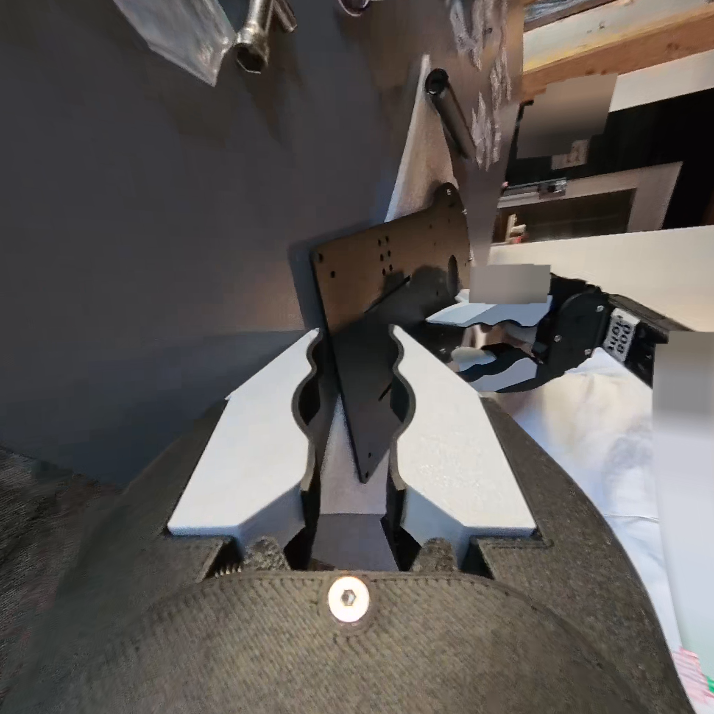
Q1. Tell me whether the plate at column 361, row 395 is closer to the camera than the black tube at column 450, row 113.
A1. yep

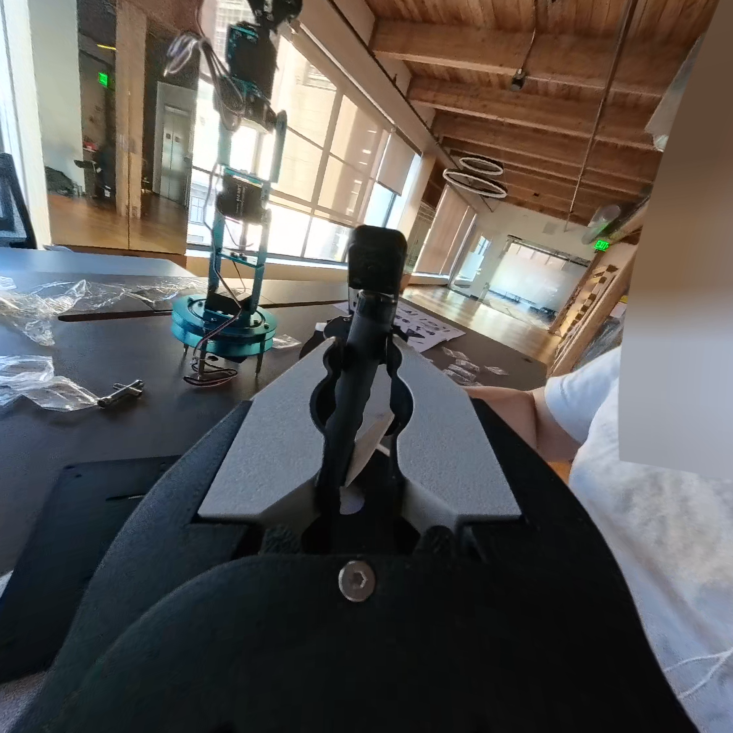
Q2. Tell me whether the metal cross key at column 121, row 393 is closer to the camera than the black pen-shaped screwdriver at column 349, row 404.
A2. nope

